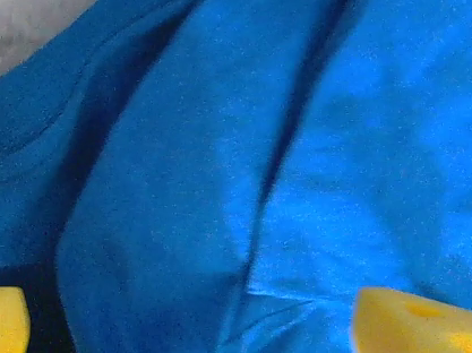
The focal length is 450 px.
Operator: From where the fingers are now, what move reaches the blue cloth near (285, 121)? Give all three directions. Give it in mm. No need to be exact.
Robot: right 32, then up 15, then forward 68
